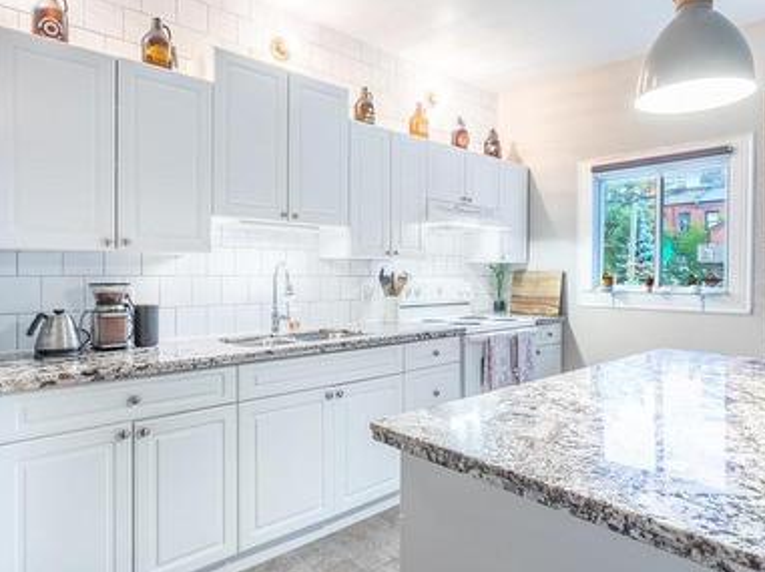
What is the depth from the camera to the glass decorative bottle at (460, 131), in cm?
377.0
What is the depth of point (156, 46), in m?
2.26
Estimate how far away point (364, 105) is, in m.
3.11
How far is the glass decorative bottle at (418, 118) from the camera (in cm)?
353.1
